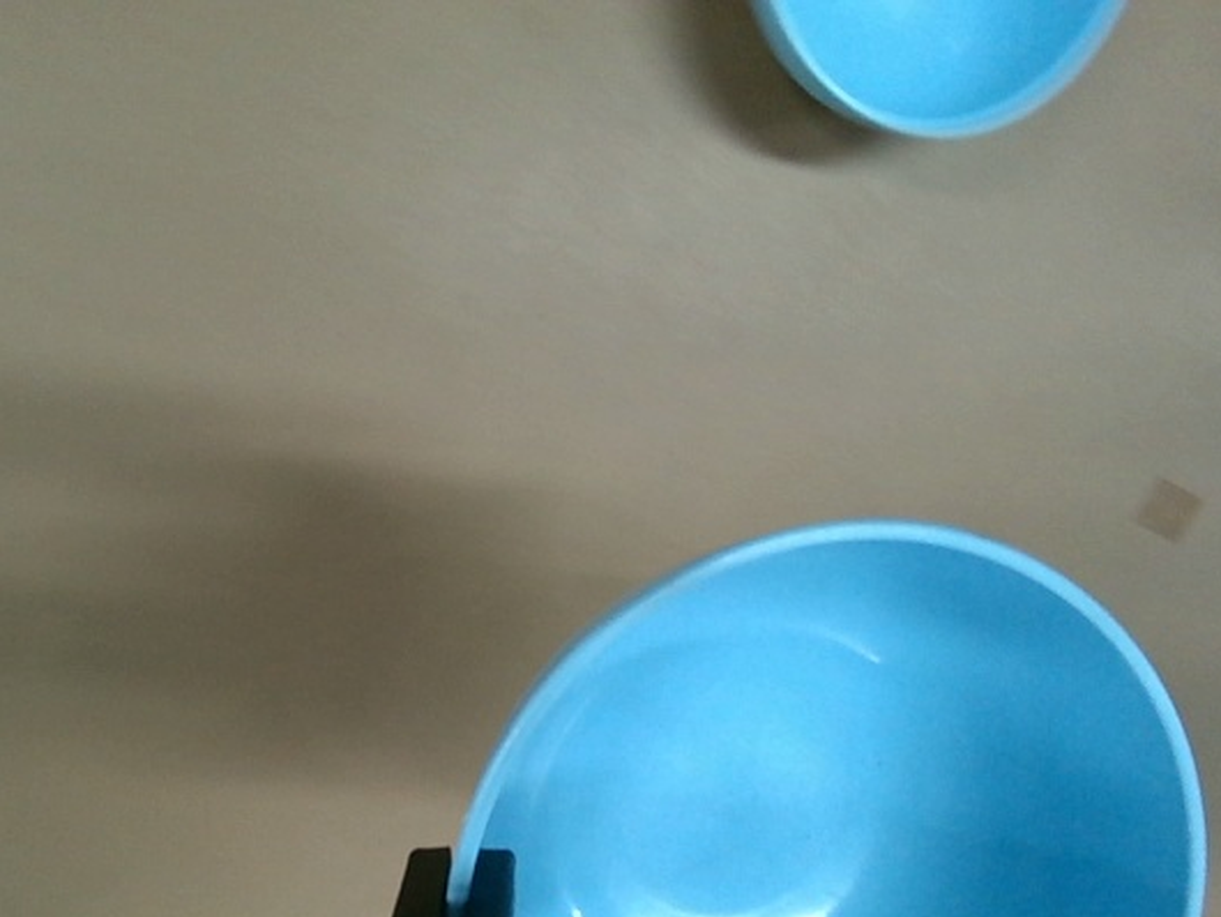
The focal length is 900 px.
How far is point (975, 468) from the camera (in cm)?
40.2
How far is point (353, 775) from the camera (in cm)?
40.5
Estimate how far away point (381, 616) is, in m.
0.383
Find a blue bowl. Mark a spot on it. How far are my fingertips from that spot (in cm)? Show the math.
Where the fingertips would meet: at (462, 900), depth ≈ 16.4 cm
Blue bowl: at (862, 777), depth ≈ 17.7 cm
Ahead = object depth − fingertip depth = 17.7 − 16.4 = 1.3 cm
Right of the fingertips ≈ 7.9 cm
Down from the fingertips ≈ -1.9 cm
Distance = √(ahead² + right² + down²) = √(1.3² + 7.9² + (-1.9)²) = 8.2 cm
